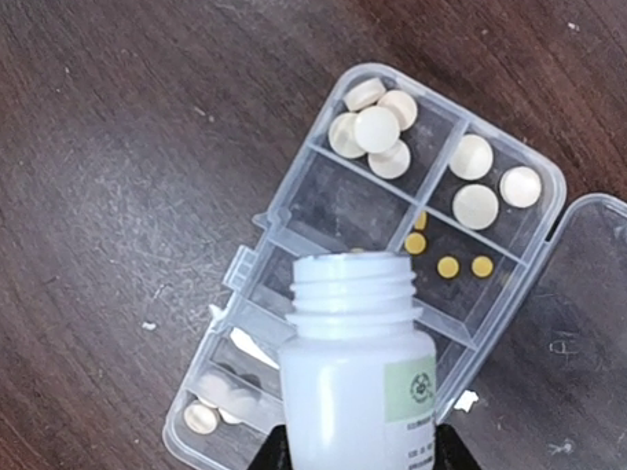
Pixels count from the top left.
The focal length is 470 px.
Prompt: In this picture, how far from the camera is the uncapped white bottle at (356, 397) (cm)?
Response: 7.3 centimetres

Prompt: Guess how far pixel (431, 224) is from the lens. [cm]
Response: 12.6 centimetres

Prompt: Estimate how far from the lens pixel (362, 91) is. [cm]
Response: 11.5 centimetres

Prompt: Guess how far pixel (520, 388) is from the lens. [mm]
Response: 131 millimetres

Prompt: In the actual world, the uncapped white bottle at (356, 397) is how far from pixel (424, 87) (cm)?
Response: 8.7 centimetres

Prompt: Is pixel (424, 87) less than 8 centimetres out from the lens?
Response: no

